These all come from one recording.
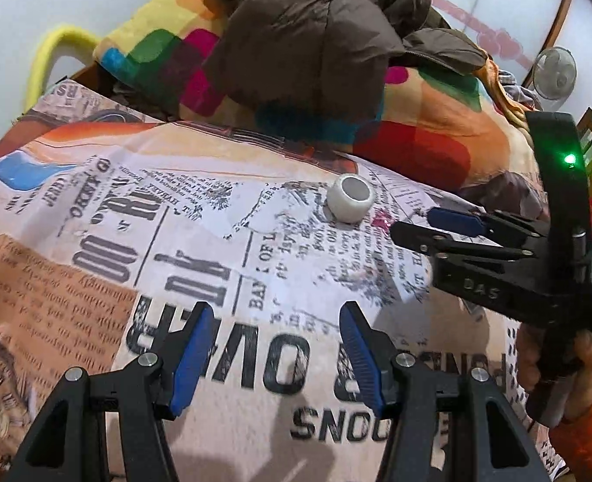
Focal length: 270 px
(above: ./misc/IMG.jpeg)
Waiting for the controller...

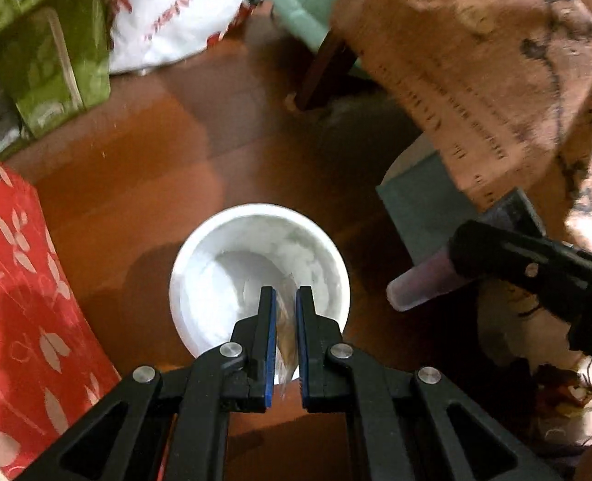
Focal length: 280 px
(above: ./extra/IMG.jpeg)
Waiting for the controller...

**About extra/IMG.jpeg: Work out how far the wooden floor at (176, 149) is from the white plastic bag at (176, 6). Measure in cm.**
29.5

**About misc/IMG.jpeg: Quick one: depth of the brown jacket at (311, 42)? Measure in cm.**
18.8

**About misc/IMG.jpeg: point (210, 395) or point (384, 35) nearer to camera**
point (210, 395)

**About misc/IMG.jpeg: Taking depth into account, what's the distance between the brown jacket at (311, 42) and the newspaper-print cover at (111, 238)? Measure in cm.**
23.7

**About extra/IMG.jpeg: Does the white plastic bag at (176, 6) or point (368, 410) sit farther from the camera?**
white plastic bag at (176, 6)

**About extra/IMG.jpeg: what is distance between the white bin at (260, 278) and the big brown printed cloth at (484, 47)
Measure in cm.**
42.6

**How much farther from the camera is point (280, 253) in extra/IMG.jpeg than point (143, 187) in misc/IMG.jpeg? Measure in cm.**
18.2

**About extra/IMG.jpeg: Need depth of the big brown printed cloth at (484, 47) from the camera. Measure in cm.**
17.7

